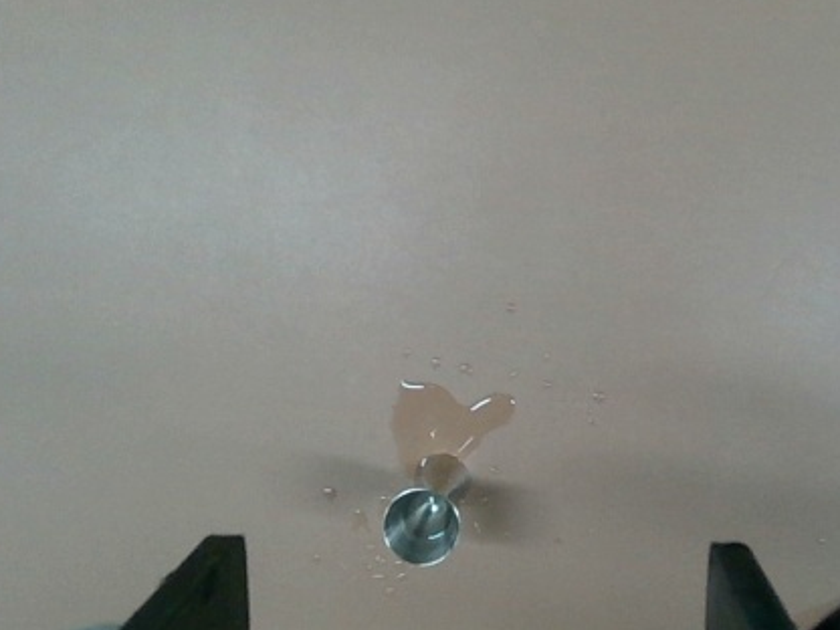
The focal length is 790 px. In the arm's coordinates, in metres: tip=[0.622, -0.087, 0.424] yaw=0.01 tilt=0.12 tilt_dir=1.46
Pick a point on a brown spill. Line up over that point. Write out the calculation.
Brown spill: pixel (429, 421)
Spot straight below the gripper: (507, 389)
Gap right in the image ≈ -0.060 m
Gap up in the image ≈ -0.023 m
Image right, in the arm's axes = (cos(yaw), sin(yaw)) = (cos(0.01), sin(0.01)) = (1.000, 0.010)
Image up, in the arm's axes = (-sin(yaw), cos(yaw)) = (-0.010, 1.000)
Move = gap right × image right + gap up × image up = -0.060 × (1.000, 0.010) + (-0.023) × (-0.010, 1.000) = (-0.060, -0.024) m
New position = tip + move = (0.622, -0.087) + (-0.060, -0.024) = (0.562, -0.111) m
Distance to move = √((-0.060)² + (-0.024)²) = 0.065 m
Lined up before moving (within 0.02 m)? 0.065 ≥ 0.02, so no
